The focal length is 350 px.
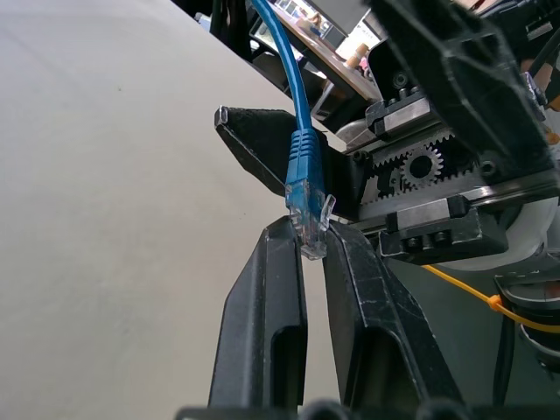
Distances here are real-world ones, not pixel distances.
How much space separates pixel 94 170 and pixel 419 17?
0.614ft

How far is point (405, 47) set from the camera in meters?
0.073

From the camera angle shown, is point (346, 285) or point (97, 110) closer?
point (346, 285)

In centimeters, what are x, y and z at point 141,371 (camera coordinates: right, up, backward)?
(-5.5, -6.4, -13.6)

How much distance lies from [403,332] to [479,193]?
0.215 ft

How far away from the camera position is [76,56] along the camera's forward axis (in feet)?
0.873

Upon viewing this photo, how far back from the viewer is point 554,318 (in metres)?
0.217

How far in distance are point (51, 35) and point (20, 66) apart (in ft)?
0.206

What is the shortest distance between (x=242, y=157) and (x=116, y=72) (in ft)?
0.760

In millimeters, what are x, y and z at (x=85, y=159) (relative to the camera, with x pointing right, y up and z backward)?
(-113, 30, -199)

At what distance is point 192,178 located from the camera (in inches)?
9.93

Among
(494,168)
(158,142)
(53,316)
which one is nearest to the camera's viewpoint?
(494,168)

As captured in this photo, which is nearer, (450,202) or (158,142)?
(450,202)

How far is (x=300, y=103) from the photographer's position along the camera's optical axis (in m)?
0.118

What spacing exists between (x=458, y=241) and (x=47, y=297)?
0.152 metres

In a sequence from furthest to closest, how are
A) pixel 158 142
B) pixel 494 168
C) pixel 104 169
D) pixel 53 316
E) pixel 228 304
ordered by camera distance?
pixel 158 142, pixel 104 169, pixel 53 316, pixel 494 168, pixel 228 304

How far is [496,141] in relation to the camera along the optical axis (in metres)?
0.085

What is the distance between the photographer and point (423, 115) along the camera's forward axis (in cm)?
13.0

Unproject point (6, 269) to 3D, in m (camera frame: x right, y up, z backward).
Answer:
(-0.106, -0.022, -0.132)

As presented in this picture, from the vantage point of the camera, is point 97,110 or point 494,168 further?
point 97,110

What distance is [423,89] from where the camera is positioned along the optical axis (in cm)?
7.9

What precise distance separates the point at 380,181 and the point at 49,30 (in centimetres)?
28.4

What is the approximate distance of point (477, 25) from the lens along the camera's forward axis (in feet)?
0.245
